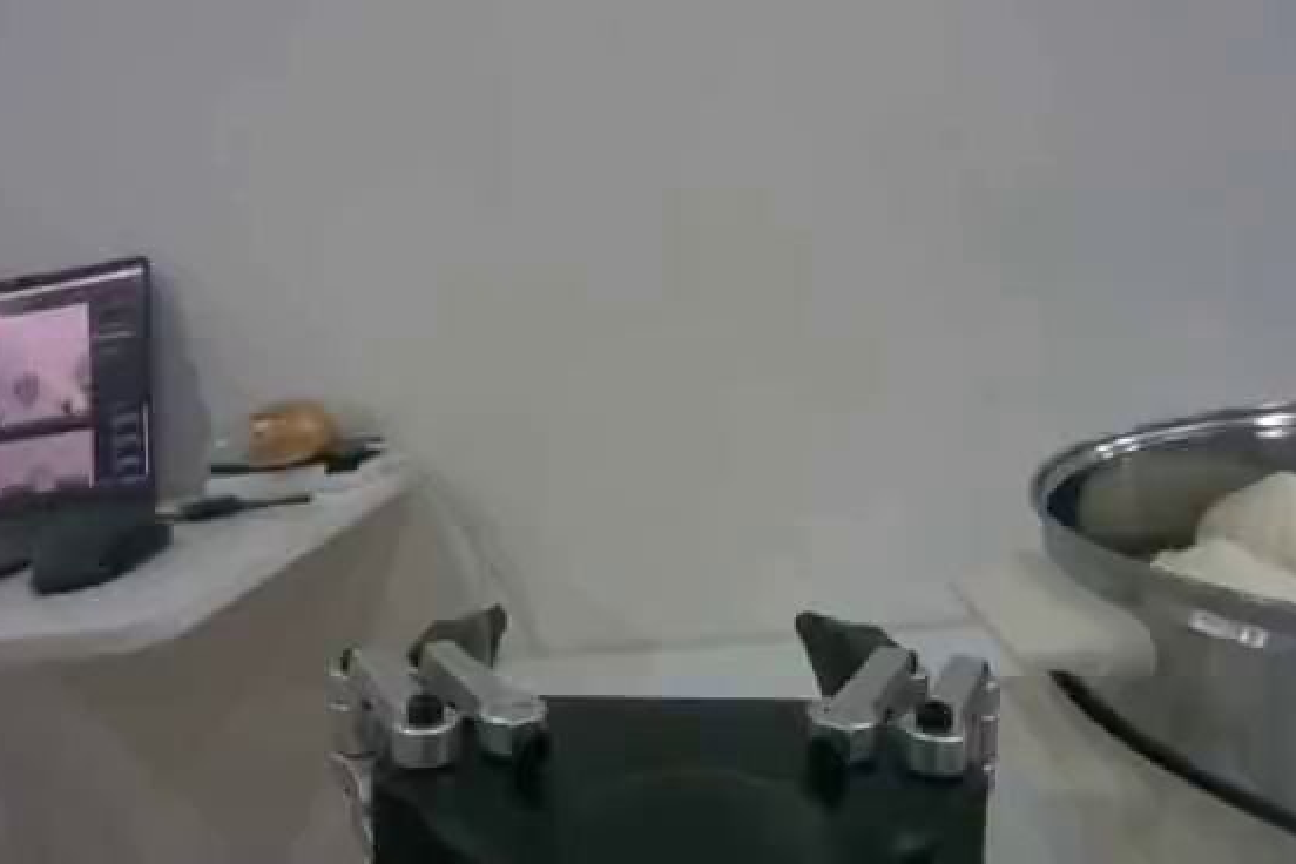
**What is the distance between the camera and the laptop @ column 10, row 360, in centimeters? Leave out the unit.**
80.3

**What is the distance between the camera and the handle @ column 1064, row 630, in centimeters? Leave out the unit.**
28.3

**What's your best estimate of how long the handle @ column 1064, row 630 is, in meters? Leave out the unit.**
0.071

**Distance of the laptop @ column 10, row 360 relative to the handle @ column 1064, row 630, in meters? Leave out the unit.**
0.965

